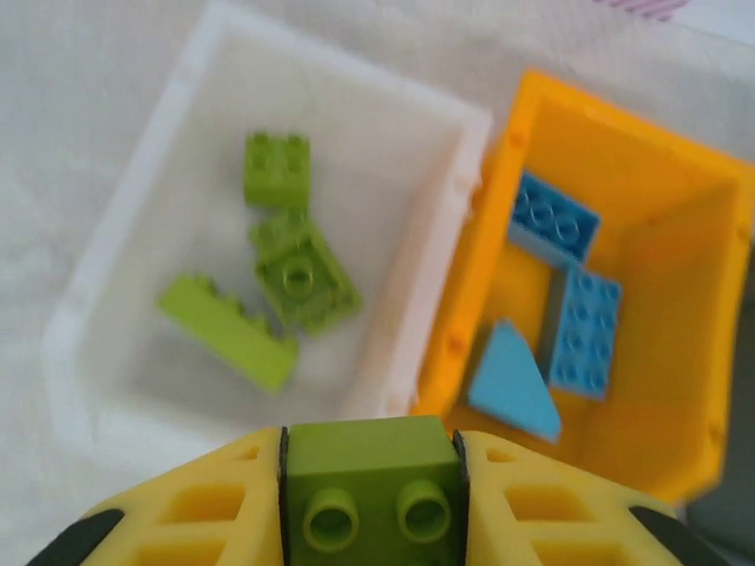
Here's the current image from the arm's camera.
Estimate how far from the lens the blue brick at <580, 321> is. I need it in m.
The depth is 0.236m.
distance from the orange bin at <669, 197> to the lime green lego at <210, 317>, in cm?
They're about 22.9cm apart.
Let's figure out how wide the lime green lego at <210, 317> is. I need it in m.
My estimate is 0.021m.
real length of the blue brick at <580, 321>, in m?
I'd say 0.063m.
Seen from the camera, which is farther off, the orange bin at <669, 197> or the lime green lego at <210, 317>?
The orange bin is farther.
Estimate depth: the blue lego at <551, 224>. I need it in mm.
Maybe 245mm.
